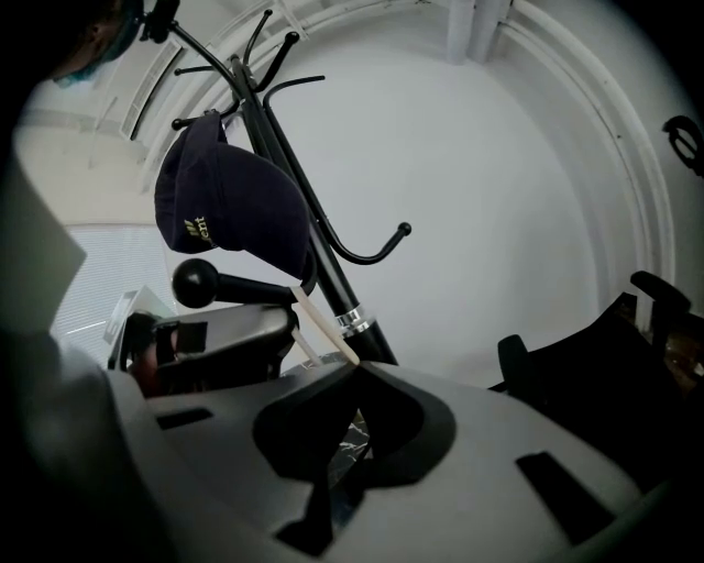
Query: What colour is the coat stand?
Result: Black, with a silver band
Query: Determine whether the point at x=238, y=216 is positioned at a distance of less than 20 cm from the camera. Answer yes or no.
Result: Yes
Query: From the camera's point of view, which is nearer: the point at x=460, y=231 or the point at x=221, y=328?
Result: point at x=221, y=328
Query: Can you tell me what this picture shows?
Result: It's a wide, rounded view past a grey and black gripper of a dark cap hanging on a coat stand in a pale-walled room, with a chair off to the right.
Query: depth of the point at x=391, y=138
In centimeters, please. Just the number.
Result: 63.6
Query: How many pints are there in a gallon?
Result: Eight pints
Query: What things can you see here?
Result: I can see a cap, a coat stand, a black chair, window blinds, a wall and parts of a gripper.
